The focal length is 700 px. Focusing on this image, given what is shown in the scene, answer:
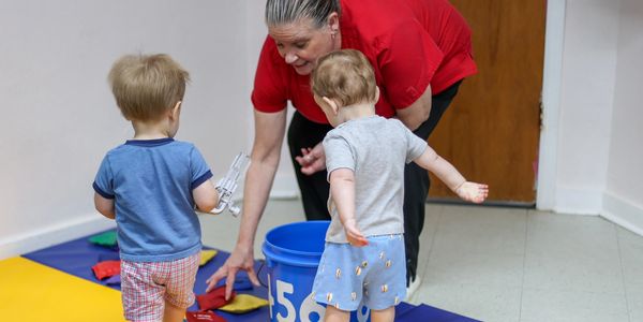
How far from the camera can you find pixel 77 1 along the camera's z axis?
2.67 m

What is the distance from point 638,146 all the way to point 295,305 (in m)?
1.83

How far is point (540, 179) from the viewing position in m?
3.22

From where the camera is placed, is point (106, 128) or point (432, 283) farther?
point (106, 128)

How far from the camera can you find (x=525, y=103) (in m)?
3.19

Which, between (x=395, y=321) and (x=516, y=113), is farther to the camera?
(x=516, y=113)

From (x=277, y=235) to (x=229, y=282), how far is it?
0.81 ft

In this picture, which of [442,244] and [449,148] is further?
[449,148]

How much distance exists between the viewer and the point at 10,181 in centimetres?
256

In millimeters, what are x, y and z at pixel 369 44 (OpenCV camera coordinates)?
(126, -307, 1849)

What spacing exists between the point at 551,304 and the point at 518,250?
1.71 ft

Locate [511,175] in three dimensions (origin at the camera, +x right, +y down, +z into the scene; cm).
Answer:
(90, 7, 329)

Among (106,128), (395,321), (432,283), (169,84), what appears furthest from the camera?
(106,128)

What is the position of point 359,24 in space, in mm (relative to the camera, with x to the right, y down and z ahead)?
(101, -364, 1865)

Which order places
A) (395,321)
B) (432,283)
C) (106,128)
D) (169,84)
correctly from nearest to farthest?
(169,84)
(395,321)
(432,283)
(106,128)

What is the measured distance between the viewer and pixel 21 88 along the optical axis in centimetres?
254

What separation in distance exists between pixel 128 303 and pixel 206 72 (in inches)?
69.9

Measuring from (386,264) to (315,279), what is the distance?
166 millimetres

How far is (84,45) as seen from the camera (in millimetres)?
2719

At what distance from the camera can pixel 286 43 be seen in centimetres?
178

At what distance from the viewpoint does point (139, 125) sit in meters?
1.56

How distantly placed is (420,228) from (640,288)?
0.76 m

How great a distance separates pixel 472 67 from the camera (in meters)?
2.21
